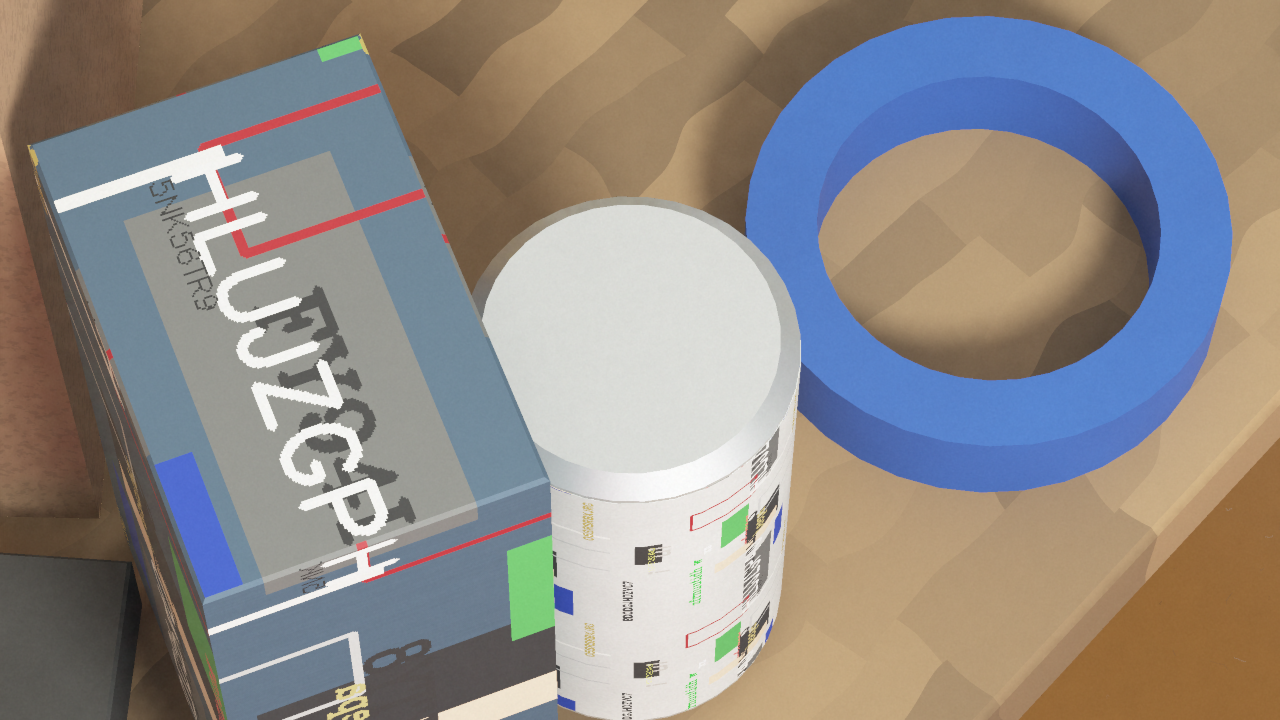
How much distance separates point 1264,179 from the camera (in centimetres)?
99.3

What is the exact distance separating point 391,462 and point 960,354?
237 mm

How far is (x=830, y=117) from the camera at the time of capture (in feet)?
3.190

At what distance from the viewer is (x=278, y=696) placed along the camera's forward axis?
804 mm

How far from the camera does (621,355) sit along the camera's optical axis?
0.837m

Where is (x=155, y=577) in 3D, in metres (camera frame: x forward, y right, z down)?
(0.884, -0.098, 0.044)

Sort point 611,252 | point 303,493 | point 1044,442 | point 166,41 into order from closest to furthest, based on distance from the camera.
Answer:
point 303,493 < point 611,252 < point 1044,442 < point 166,41

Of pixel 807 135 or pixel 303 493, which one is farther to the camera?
pixel 807 135

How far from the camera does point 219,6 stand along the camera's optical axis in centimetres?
101.2

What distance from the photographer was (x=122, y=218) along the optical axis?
0.788 meters

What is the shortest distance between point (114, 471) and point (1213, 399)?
24.7 cm

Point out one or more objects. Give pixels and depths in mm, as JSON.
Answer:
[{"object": "can", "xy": [652, 442], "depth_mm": 828}, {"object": "box", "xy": [303, 405], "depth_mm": 772}]

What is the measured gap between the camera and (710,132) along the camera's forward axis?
3.274ft

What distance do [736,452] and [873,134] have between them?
17.1 cm

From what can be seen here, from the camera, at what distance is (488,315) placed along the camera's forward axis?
84.0 centimetres

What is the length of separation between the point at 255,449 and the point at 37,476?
0.586 feet

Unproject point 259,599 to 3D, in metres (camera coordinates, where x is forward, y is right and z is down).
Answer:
(0.762, -0.067, 0.042)

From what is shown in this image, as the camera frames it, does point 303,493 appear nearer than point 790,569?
Yes
